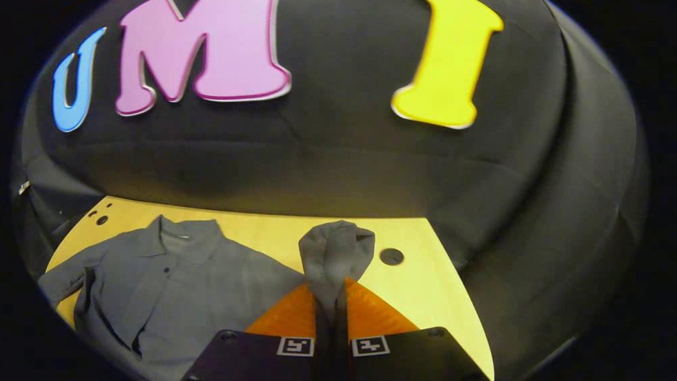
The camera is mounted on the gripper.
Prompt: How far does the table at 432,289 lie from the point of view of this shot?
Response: Its depth is about 34.6 cm.

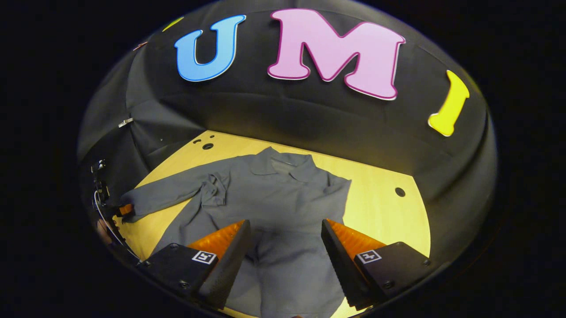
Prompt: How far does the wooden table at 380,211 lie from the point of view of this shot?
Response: Its depth is about 35.4 cm.

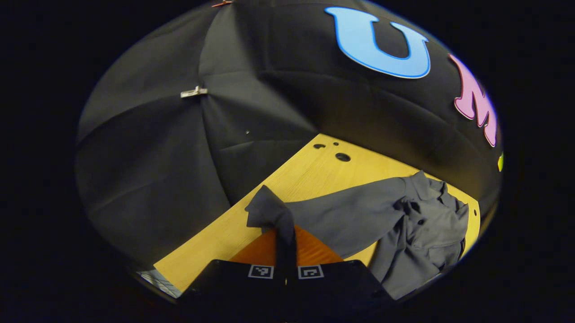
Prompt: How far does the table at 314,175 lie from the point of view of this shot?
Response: Its depth is about 37.4 cm.

